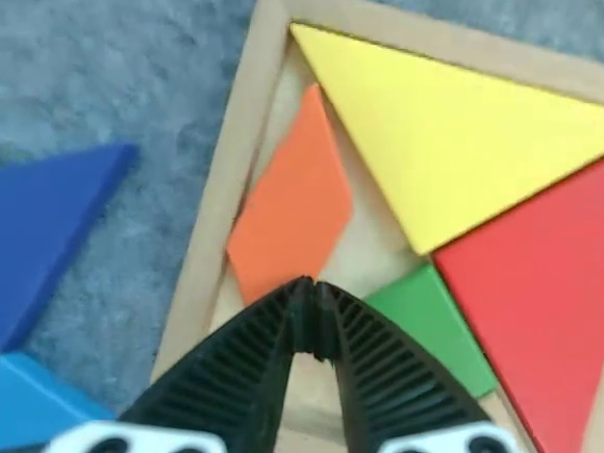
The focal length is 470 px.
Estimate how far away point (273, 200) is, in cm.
12.5
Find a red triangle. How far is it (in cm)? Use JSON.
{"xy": [562, 286], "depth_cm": 12.0}
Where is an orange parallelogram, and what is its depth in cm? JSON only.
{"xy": [292, 208], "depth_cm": 12.5}
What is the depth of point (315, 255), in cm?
12.6
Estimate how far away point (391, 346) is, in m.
0.096
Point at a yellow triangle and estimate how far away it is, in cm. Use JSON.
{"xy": [448, 130], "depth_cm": 12.2}
